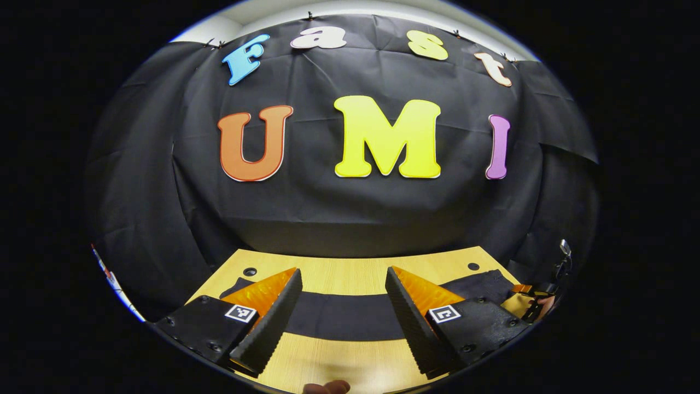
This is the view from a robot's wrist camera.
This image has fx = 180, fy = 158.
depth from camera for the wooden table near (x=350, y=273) 54.7 cm
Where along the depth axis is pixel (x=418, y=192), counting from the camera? 55.2 cm
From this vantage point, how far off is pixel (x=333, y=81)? 46.9 cm
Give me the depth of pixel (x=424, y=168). 53.3 cm
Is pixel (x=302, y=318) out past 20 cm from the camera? yes
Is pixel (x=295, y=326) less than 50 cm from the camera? yes
